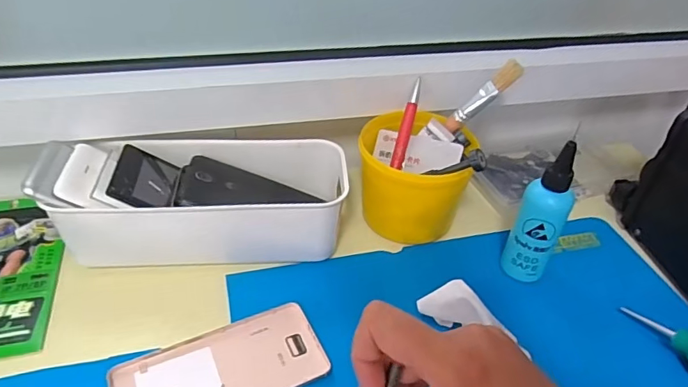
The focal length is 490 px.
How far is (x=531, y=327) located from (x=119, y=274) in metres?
0.364

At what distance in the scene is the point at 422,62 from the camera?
2.337 ft

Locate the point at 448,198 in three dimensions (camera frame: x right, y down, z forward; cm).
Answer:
(9.2, 0.4, 43.2)

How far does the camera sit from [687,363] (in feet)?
1.233

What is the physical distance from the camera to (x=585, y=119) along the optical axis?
24.37 inches

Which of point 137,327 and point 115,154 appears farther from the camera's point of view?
point 115,154

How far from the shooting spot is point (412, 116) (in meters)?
0.475

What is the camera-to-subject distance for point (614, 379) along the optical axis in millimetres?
394

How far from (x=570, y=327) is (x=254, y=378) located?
27.1 cm

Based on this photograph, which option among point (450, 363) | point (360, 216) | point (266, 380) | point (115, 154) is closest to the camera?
point (450, 363)

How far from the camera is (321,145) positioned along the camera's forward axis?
46.1 cm

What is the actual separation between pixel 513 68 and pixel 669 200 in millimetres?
185

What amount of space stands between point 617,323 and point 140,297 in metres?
0.405

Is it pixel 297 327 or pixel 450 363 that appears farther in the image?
pixel 297 327

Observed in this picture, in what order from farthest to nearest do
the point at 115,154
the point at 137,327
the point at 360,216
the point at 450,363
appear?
1. the point at 360,216
2. the point at 115,154
3. the point at 137,327
4. the point at 450,363

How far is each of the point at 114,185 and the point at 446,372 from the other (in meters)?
0.300

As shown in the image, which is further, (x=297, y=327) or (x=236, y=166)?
(x=236, y=166)

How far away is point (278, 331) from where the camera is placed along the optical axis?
0.388 m

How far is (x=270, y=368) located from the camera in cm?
36.4

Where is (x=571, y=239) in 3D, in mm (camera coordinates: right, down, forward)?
(229, 46, 493)

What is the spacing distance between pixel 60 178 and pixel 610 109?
621 mm

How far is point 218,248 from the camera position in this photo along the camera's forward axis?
43.7cm

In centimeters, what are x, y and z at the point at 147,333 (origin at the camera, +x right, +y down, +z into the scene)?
(-15.5, 11.1, 38.7)
